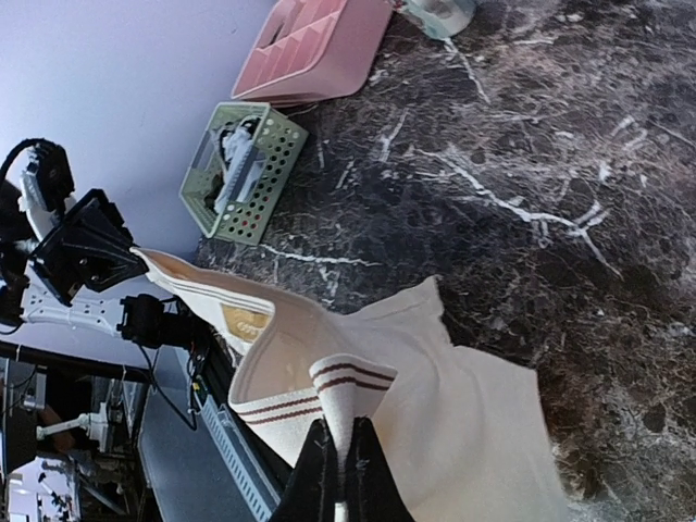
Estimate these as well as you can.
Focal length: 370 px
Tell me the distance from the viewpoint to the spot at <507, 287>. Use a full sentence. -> The range from the camera to the spot at <507, 287> is 10.1 inches.
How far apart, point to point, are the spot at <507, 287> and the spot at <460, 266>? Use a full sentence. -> Measured point to point, the spot at <507, 287> and the spot at <460, 266> are 1.8 inches apart.
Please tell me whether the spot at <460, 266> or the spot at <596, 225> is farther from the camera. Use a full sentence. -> Of the spot at <460, 266> and the spot at <596, 225>, the one farther from the camera is the spot at <460, 266>.
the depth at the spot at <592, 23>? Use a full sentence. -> Relative to the camera, the spot at <592, 23> sits at a depth of 9.0 inches.
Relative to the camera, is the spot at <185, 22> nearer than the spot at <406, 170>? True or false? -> False
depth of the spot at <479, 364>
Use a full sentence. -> Measured from the camera, the spot at <479, 364> is 10.1 inches away.
